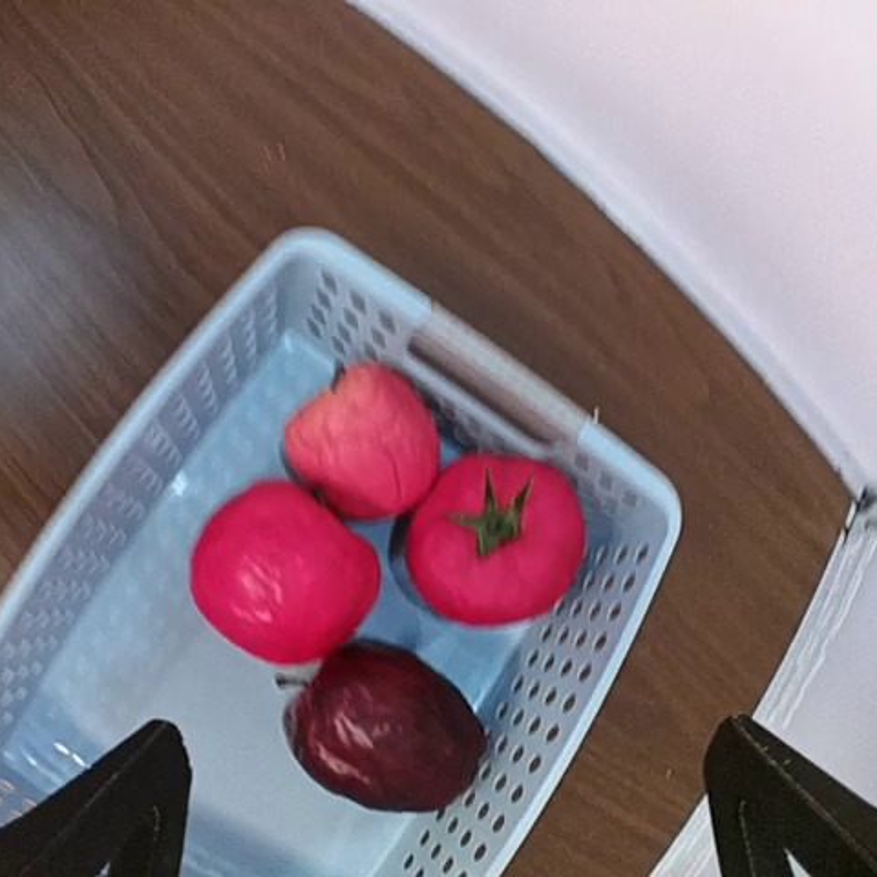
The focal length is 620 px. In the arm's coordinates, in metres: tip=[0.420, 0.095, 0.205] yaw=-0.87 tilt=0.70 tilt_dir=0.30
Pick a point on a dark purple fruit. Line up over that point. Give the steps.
Dark purple fruit: at (382, 728)
Going straight down, the gripper lands at: (330, 657)
Offset right in the image ≈ 0.017 m
Offset up in the image ≈ -0.025 m
Image right, in the arm's axes = (cos(yaw), sin(yaw)) = (cos(-0.87), sin(-0.87)) = (0.645, -0.764)
Image up, in the arm's axes = (-sin(yaw), cos(yaw)) = (0.764, 0.645)
Move = offset right * image right + offset up * image up = 0.017 * (0.645, -0.764) + (-0.025) * (0.764, 0.645) = (-0.008, -0.029) m
Goal = tip + move = (0.420, 0.095) + (-0.008, -0.029) = (0.412, 0.066) m
Distance to move = sqrt((-0.008)^2 + (-0.029)^2) = 0.030 m
Lined up before the move (within 0.02 m)? 0.030 >= 0.02, so no
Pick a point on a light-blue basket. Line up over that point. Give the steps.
Light-blue basket: at (103, 549)
Going straight down, the gripper lands at: (330, 657)
Offset right in the image ≈ -0.096 m
Offset up in the image ≈ 0.040 m
Image right, in the arm's axes = (cos(yaw), sin(yaw)) = (cos(-0.87), sin(-0.87)) = (0.645, -0.764)
Image up, in the arm's axes = (-sin(yaw), cos(yaw)) = (0.764, 0.645)
Move = offset right * image right + offset up * image up = -0.096 * (0.645, -0.764) + 0.040 * (0.764, 0.645) = (-0.031, 0.099) m
Goal = tip + move = (0.420, 0.095) + (-0.031, 0.099) = (0.389, 0.194) m
Distance to move = sqrt((-0.031)^2 + 0.099^2) = 0.104 m
Lined up before the move (within 0.02 m)? 0.104 >= 0.02, so no
